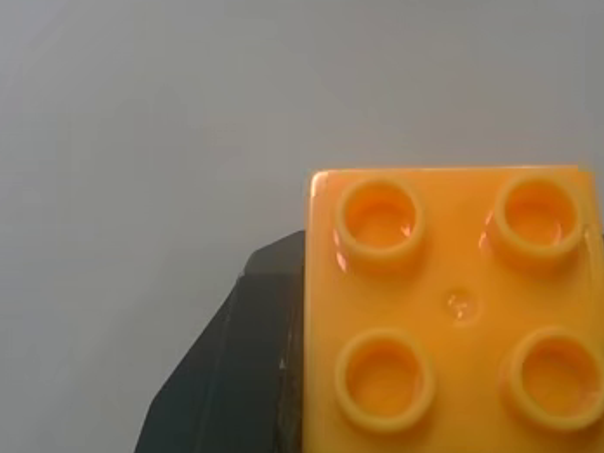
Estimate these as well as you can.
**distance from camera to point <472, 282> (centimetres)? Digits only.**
7.2

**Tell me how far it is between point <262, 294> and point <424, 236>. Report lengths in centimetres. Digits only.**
2.0

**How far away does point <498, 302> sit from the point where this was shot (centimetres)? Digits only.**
7.1

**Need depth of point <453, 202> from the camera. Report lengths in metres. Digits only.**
0.076

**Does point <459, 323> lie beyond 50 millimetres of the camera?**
yes

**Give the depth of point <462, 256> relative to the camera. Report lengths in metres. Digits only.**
0.073

